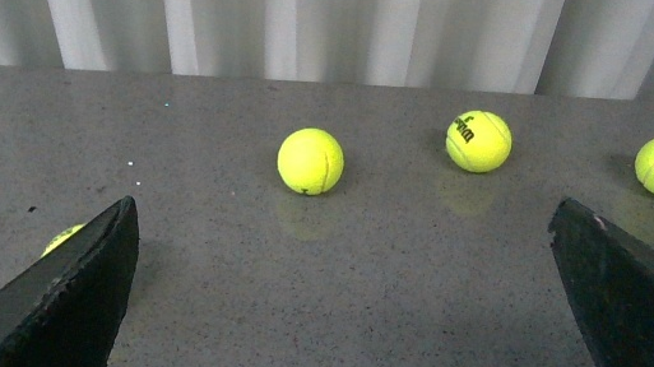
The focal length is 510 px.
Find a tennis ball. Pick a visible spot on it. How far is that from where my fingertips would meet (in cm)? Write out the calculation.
Where the fingertips would meet: pixel (339, 220), depth ~ 10.2 cm
Tennis ball: pixel (478, 136), depth ~ 54.0 cm
Ahead = object depth - fingertip depth = 54.0 - 10.2 = 43.8 cm
Right of the fingertips ~ 18.6 cm
Down from the fingertips ~ 0.4 cm
Total distance = sqrt(ahead**2 + right**2 + down**2) = sqrt(43.8**2 + 18.6**2 + 0.4**2) = 47.6 cm
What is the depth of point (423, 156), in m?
0.598
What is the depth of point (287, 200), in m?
0.520
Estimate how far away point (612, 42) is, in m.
0.687
